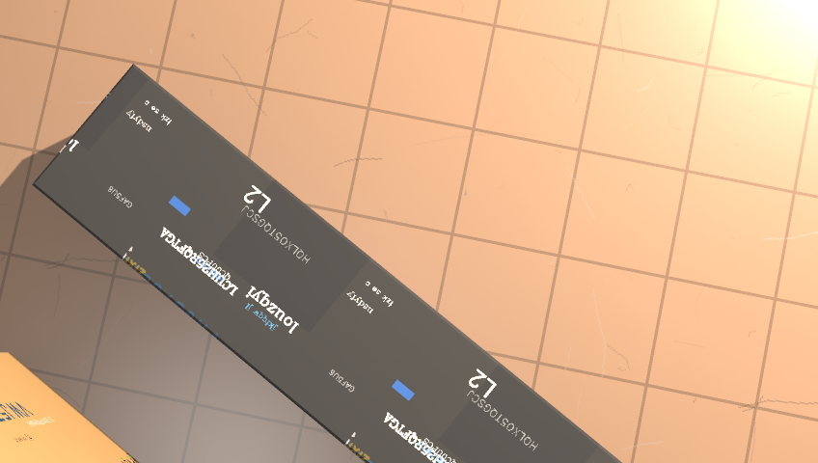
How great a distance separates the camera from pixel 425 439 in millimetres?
336

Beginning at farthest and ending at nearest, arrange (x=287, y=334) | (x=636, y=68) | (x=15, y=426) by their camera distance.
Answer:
(x=636, y=68) → (x=287, y=334) → (x=15, y=426)

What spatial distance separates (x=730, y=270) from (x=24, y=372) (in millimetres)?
214

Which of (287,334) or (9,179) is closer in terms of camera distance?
(287,334)

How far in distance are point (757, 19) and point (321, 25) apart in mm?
135

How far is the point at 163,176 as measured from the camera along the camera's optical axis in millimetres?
345

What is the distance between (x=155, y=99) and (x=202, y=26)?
48 millimetres

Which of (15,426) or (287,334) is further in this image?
(287,334)

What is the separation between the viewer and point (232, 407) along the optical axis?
0.375 metres

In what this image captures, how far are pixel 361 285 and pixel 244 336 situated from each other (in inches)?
1.38

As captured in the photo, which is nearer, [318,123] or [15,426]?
[15,426]

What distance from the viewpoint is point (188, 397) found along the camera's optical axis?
1.232 ft

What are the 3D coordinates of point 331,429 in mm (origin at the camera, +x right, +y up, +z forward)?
(-21, -54, 337)

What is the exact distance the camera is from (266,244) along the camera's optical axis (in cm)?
34.2

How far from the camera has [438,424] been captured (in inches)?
13.25

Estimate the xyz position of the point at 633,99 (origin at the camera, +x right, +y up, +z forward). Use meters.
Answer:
(0.069, 0.040, 0.380)

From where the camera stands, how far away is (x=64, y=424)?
35.1cm

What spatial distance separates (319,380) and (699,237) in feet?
0.409

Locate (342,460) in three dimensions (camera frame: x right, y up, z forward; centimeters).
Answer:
(-2.0, -6.9, 37.2)

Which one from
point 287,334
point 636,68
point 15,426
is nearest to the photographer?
point 15,426

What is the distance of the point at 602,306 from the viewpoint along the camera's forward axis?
1.228 feet

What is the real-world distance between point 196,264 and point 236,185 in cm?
2.5

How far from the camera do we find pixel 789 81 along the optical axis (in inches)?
14.92
